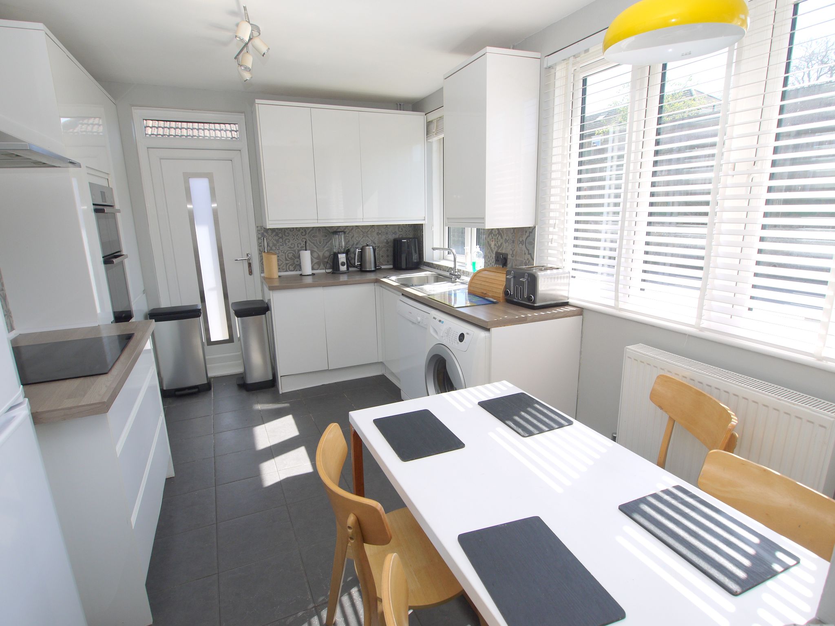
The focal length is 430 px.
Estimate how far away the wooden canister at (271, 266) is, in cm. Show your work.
Opposite edges: (269, 252), (271, 278)
Physical size ≈ 23.7 cm
Size in pixels = √((271 - 269)² + (278 - 252)²) = 26 px
Depth = focal length · physical size / size in pixels = 430 · 23.7 / 26 = 392.0 cm
